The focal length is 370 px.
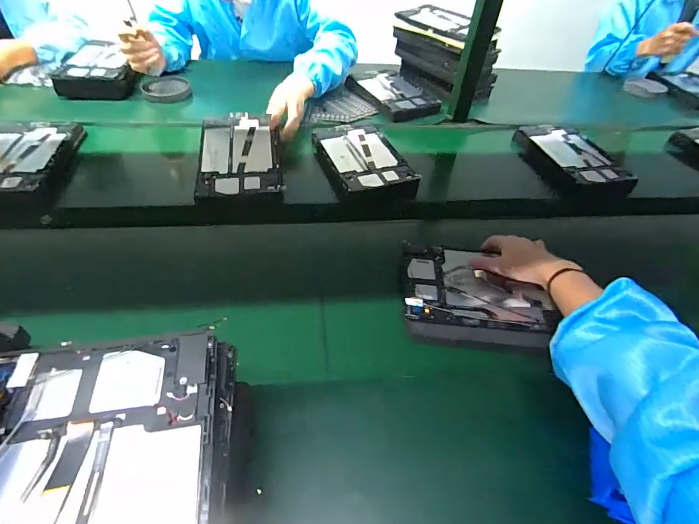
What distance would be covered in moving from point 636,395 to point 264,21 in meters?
1.252

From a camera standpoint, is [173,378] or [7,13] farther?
[7,13]

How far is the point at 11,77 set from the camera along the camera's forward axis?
3.137 ft

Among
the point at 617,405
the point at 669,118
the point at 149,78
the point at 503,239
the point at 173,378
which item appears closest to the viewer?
the point at 173,378

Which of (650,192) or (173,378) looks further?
(650,192)

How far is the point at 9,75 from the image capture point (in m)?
0.955

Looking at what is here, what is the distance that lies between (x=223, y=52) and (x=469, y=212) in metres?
0.940

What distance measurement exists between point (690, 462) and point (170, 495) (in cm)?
33.8

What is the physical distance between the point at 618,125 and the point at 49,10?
6.531 ft

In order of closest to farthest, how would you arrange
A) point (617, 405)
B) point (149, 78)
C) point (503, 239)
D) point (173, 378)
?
point (173, 378) → point (617, 405) → point (503, 239) → point (149, 78)

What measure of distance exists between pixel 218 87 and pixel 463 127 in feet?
2.556

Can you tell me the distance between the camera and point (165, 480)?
22.9cm

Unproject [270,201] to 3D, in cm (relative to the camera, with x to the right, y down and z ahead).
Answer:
(-14.8, -11.3, 68.6)

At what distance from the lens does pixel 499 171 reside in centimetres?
99.6

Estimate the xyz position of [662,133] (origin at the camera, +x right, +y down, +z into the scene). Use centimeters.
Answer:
(92.6, -38.0, 108.9)

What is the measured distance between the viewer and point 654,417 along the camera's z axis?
0.275 meters

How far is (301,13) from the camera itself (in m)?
1.078

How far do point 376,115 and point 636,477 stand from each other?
87.0 cm

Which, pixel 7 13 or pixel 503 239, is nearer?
pixel 503 239

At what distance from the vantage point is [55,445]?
8.56 inches

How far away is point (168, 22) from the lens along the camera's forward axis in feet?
3.605

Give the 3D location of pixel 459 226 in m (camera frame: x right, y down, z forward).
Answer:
(0.251, -0.081, 0.837)

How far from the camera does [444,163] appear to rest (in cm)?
104.0
